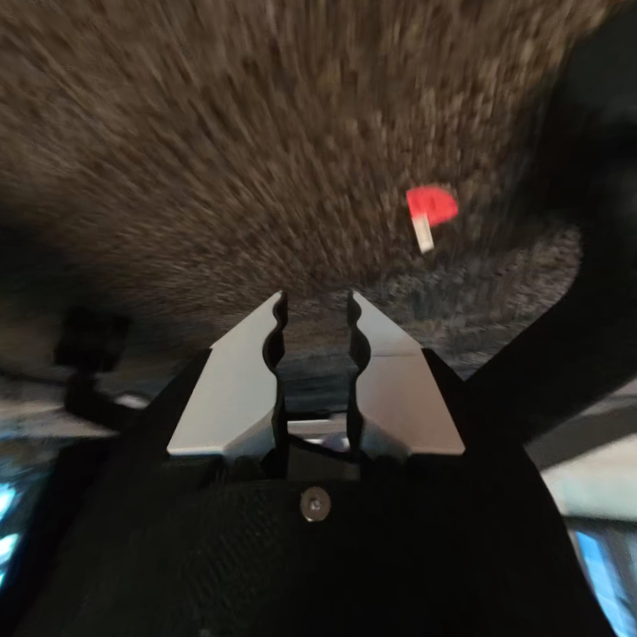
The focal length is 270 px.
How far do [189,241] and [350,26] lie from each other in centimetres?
13.3

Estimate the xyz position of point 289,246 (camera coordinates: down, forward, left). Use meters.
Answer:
(-0.048, 0.177, 0.019)

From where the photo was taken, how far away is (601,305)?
7.4 cm

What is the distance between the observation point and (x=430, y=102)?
0.336ft

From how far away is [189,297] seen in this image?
230mm

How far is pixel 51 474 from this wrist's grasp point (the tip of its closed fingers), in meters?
0.32

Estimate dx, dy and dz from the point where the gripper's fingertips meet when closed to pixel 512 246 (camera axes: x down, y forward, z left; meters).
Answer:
(-0.034, 0.020, -0.127)

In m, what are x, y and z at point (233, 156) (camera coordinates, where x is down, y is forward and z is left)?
(-0.075, 0.124, 0.040)

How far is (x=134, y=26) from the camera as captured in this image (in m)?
0.09

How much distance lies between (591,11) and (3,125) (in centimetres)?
21.9

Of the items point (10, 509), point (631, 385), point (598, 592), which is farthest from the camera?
point (598, 592)

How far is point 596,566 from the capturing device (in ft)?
6.41

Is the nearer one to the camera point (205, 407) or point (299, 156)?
point (205, 407)

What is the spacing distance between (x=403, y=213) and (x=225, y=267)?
0.412 ft

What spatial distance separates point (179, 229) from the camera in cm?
16.1

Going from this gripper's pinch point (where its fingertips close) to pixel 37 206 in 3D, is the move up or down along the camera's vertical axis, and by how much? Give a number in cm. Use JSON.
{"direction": "up", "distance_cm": 4.8}

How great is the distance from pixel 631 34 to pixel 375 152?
0.08 metres

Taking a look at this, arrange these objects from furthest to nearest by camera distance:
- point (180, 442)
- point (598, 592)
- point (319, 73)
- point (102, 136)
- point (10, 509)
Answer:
point (598, 592) → point (10, 509) → point (102, 136) → point (319, 73) → point (180, 442)

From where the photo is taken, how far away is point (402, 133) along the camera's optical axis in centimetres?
11.3

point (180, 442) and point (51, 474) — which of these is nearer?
point (180, 442)

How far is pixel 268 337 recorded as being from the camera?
0.10m

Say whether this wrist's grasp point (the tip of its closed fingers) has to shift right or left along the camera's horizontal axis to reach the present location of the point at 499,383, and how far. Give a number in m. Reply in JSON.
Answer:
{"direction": "right", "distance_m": 0.069}

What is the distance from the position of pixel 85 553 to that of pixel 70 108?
5.99 inches

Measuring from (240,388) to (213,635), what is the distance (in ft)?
0.16

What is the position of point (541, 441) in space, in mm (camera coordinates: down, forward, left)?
(126, 274, -229)

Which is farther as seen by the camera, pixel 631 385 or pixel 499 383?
pixel 631 385

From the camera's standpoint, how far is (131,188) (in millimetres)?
139
